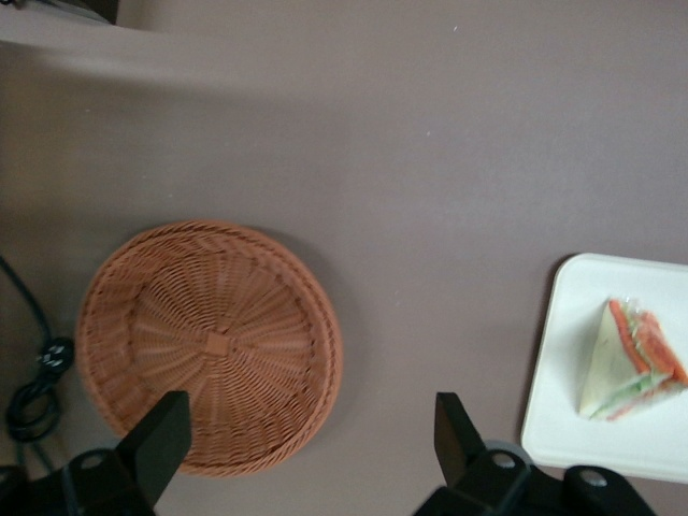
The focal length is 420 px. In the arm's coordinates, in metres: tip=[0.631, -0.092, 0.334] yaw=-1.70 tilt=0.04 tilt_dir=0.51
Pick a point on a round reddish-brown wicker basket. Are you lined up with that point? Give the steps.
Round reddish-brown wicker basket: at (201, 309)
Going straight down, the gripper lands at: (342, 271)
Error right in the picture ~ -0.161 m
Error up in the picture ~ -0.040 m
Picture right, in the arm's axes = (cos(yaw), sin(yaw)) = (cos(-1.70), sin(-1.70)) = (-0.129, -0.992)
Picture up, in the arm's axes = (-sin(yaw), cos(yaw)) = (0.992, -0.129)
Move = error right * picture right + error up * picture up = -0.161 * (-0.129, -0.992) + (-0.040) * (0.992, -0.129) = (-0.019, 0.165) m
Target = tip + move = (0.631, -0.092) + (-0.019, 0.165) = (0.612, 0.073) m
Distance to move = sqrt((-0.019)**2 + 0.165**2) = 0.166 m
Lined up (within 0.02 m)? 0.166 >= 0.02, so no
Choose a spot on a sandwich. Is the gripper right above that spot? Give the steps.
Sandwich: at (636, 371)
Going straight down, the gripper lands at: (342, 271)
Error right in the picture ~ 0.298 m
Error up in the picture ~ -0.091 m
Picture right, in the arm's axes = (cos(yaw), sin(yaw)) = (cos(-1.70), sin(-1.70)) = (-0.129, -0.992)
Picture up, in the arm's axes = (-sin(yaw), cos(yaw)) = (0.992, -0.129)
Move = error right * picture right + error up * picture up = 0.298 * (-0.129, -0.992) + (-0.091) * (0.992, -0.129) = (-0.129, -0.284) m
Target = tip + move = (0.631, -0.092) + (-0.129, -0.284) = (0.502, -0.376) m
Distance to move = sqrt((-0.129)**2 + (-0.284)**2) = 0.312 m
Lined up (within 0.02 m)? 0.312 >= 0.02, so no
